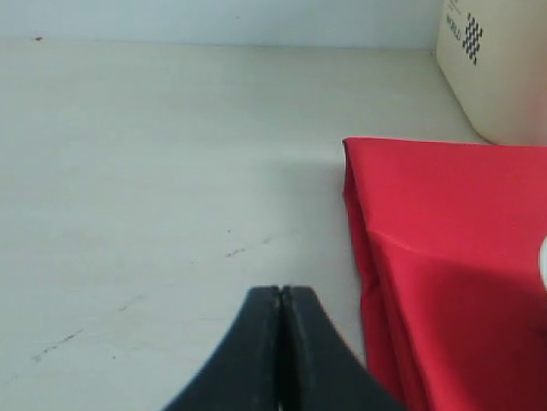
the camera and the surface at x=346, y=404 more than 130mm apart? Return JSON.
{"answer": false}
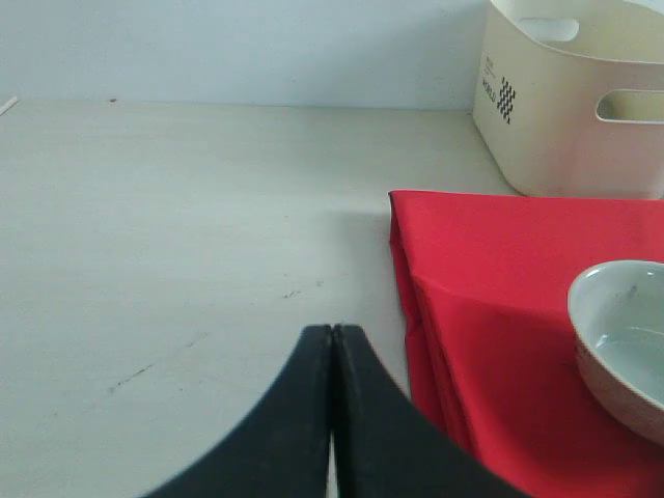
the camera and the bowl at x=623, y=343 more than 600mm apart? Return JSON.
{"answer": false}
